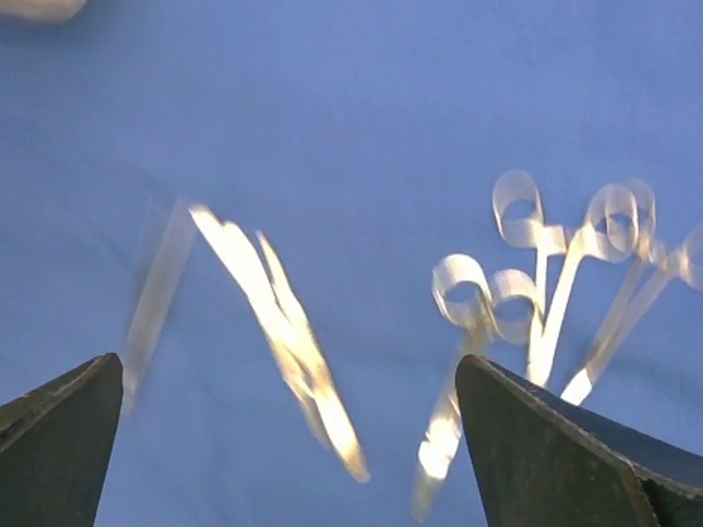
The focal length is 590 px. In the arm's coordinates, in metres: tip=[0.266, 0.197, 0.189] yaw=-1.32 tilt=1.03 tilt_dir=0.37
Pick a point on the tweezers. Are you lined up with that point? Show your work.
Tweezers: at (280, 323)
Spot straight below the gripper: (354, 377)
Error right in the picture ≈ -0.041 m
Error up in the picture ≈ 0.030 m
Picture right, in the arm's axes = (cos(yaw), sin(yaw)) = (cos(-1.32), sin(-1.32)) = (0.248, -0.969)
Picture up, in the arm's axes = (-sin(yaw), cos(yaw)) = (0.969, 0.248)
Move = error right × picture right + error up × picture up = -0.041 × (0.248, -0.969) + 0.030 × (0.969, 0.248) = (0.019, 0.047) m
Goal = tip + move = (0.266, 0.197) + (0.019, 0.047) = (0.285, 0.244) m
Distance to move = √(0.019² + 0.047²) = 0.051 m
Lined up (within 0.02 m)? 0.051 ≥ 0.02, so no
